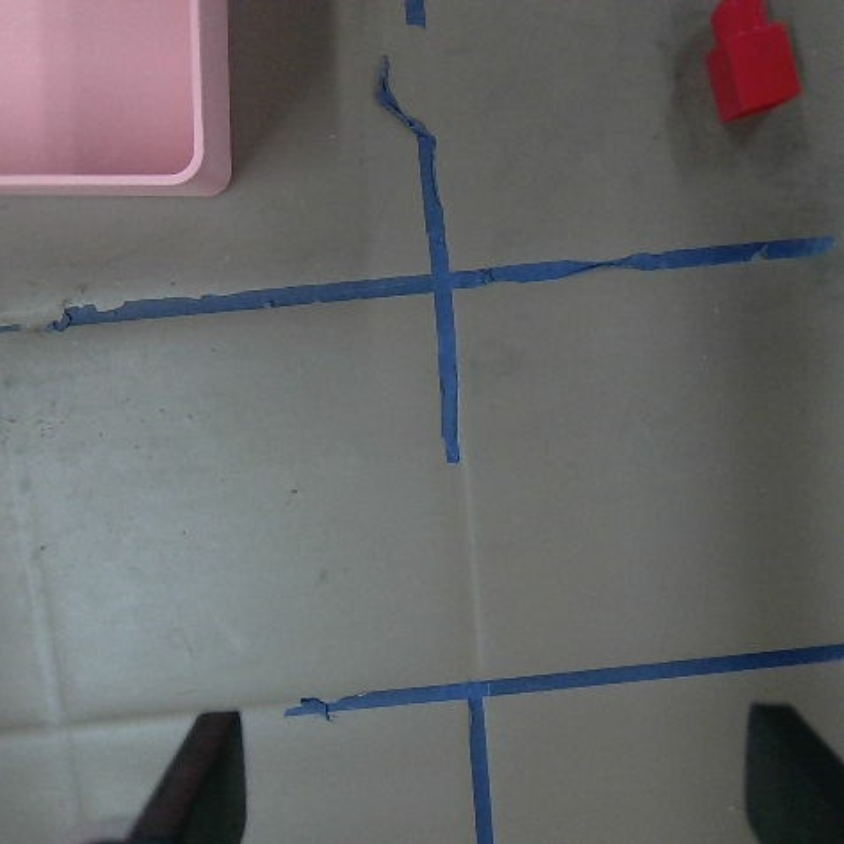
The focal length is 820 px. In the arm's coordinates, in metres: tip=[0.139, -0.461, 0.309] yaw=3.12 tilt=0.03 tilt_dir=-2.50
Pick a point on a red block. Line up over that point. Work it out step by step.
Red block: pixel (752, 63)
Where the gripper would land: (441, 486)
Gap right in the picture ≈ 0.159 m
Gap up in the picture ≈ 0.220 m
Picture right, in the arm's axes = (cos(yaw), sin(yaw)) = (cos(3.12), sin(3.12)) = (-1.000, 0.022)
Picture up, in the arm's axes = (-sin(yaw), cos(yaw)) = (-0.022, -1.000)
Move = gap right × picture right + gap up × picture up = 0.159 × (-1.000, 0.022) + 0.220 × (-0.022, -1.000) = (-0.164, -0.217) m
Target = tip + move = (0.139, -0.461) + (-0.164, -0.217) = (-0.025, -0.678) m
Length of the move = √((-0.164)² + (-0.217)²) = 0.272 m
Already lined up (within 0.02 m)? 0.272 ≥ 0.02, so no
